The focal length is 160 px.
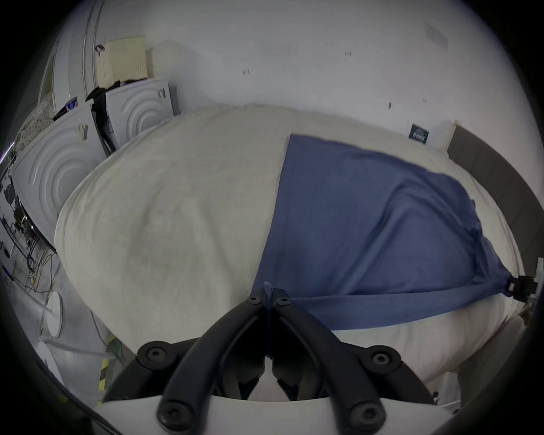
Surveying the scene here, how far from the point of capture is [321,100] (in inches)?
32.79

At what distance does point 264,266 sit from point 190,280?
0.270 ft

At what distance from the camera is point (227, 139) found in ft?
1.313

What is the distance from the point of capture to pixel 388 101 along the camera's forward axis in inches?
27.08

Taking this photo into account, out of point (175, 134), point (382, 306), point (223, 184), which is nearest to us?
point (382, 306)

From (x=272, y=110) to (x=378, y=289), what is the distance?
2.926 feet

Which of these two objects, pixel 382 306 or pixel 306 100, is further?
pixel 306 100

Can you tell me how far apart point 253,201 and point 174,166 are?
0.221 m

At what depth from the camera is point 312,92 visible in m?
0.804

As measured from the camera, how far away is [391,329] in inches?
4.45

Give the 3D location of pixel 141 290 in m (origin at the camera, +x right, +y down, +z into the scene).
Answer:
(-0.152, 0.085, 0.134)

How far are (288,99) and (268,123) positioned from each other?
57.8 centimetres

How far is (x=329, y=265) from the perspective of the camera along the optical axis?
16.7 cm

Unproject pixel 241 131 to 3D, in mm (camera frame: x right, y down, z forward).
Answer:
(-94, -268, 446)

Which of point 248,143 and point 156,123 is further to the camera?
point 156,123

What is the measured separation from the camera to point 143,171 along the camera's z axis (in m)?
0.301

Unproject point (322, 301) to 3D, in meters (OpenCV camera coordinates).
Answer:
(0.048, 0.079, 0.135)

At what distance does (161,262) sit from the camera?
16.1cm

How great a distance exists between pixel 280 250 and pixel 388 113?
1.213 meters

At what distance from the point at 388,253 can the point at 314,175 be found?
0.176 meters

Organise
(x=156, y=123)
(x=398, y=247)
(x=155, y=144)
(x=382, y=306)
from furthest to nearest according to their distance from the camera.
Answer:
(x=156, y=123) > (x=155, y=144) > (x=398, y=247) > (x=382, y=306)

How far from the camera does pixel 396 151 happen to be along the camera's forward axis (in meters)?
0.438

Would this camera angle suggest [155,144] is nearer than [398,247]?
No
